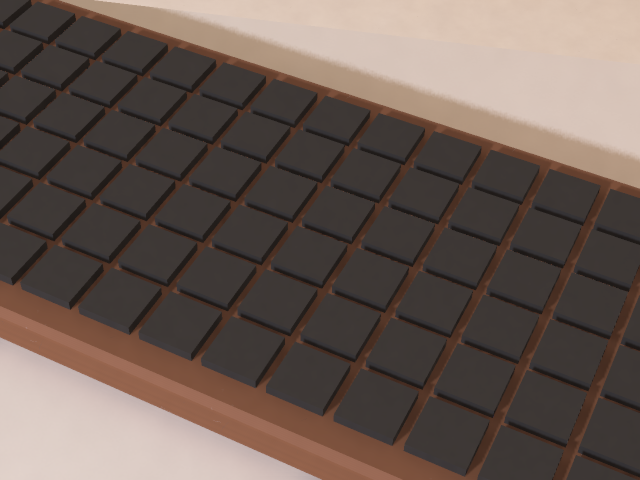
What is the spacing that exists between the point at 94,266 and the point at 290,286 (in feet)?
0.179

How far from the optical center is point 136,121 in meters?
0.351

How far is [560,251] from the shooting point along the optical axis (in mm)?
315

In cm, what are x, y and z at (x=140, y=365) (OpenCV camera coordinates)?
(-4.6, 3.2, 28.8)

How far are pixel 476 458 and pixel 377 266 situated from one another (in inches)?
2.52

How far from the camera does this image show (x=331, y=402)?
281 mm

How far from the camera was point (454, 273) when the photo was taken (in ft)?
1.011

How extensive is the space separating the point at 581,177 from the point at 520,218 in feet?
0.091

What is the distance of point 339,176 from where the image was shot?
33.5cm

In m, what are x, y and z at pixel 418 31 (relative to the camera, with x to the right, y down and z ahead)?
(0.178, -0.376, 2.011)

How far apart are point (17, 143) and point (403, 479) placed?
0.162 m

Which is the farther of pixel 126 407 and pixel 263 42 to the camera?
pixel 263 42

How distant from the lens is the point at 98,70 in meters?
0.368

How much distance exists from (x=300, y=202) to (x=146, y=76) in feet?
0.267

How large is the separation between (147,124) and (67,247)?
0.176 ft

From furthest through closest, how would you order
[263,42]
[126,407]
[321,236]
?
1. [263,42]
2. [321,236]
3. [126,407]

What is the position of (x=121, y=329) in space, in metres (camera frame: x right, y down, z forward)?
(-0.053, 0.024, 0.295)

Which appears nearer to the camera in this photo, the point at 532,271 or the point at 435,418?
the point at 435,418

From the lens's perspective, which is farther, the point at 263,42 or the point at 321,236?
the point at 263,42

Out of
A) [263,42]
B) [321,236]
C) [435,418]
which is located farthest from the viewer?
[263,42]

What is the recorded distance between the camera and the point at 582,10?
2.066 metres

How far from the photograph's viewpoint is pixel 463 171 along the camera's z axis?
1.107 feet

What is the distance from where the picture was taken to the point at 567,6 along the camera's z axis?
207.4 centimetres
